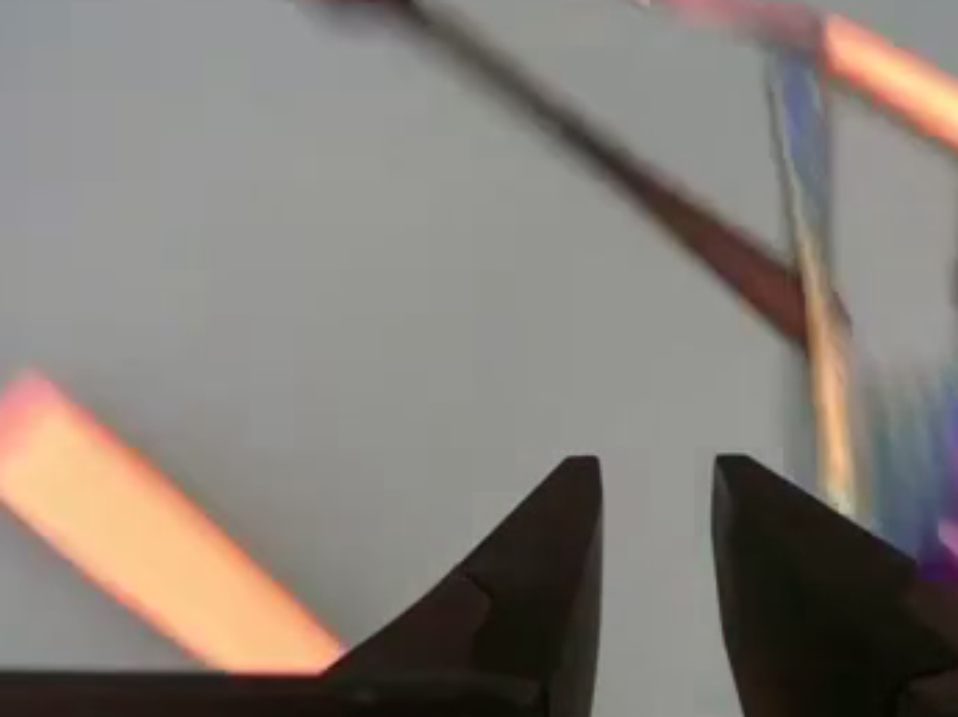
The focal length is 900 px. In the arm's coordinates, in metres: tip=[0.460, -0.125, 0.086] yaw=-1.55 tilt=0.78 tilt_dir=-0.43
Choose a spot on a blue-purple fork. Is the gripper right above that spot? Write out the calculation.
Blue-purple fork: pixel (956, 512)
Spot straight below the gripper: (452, 555)
Offset right in the picture: about 0.131 m
Offset up in the picture: about 0.014 m
Picture right, in the arm's axes = (cos(yaw), sin(yaw)) = (cos(-1.55), sin(-1.55)) = (0.021, -1.000)
Picture up, in the arm's axes = (-sin(yaw), cos(yaw)) = (1.000, 0.021)
Move = offset right * picture right + offset up * picture up = 0.131 * (0.021, -1.000) + 0.014 * (1.000, 0.021) = (0.017, -0.131) m
Target = tip + move = (0.460, -0.125) + (0.017, -0.131) = (0.477, -0.256) m
Length of the move = sqrt(0.017^2 + (-0.131)^2) = 0.132 m
Lined up (within 0.02 m)? 0.132 >= 0.02, so no
